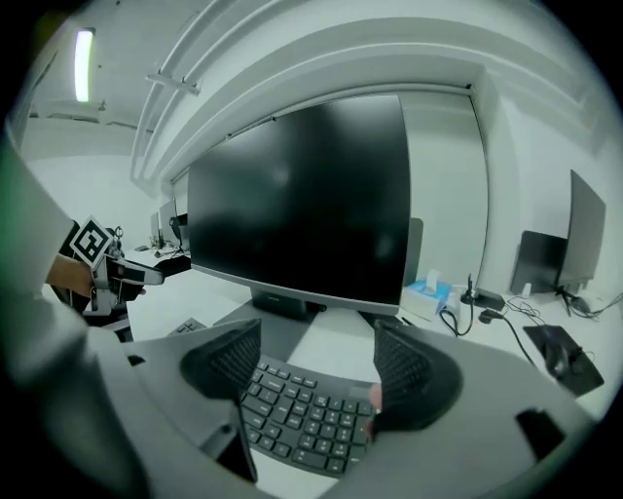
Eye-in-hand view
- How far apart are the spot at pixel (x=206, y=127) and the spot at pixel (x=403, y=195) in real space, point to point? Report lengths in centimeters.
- I'd say 159.8 cm.
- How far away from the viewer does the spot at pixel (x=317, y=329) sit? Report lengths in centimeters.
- It's 31.6 cm away.
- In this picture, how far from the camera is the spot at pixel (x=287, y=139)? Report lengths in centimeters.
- About 20.7 cm from the camera.
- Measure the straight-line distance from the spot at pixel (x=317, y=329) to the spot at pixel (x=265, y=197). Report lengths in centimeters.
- Close to 30.2 cm.
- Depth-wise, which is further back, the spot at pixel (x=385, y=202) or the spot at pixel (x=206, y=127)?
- The spot at pixel (x=206, y=127), it's more distant.
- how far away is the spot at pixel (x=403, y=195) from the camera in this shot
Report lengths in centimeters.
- It's about 16.2 cm away.
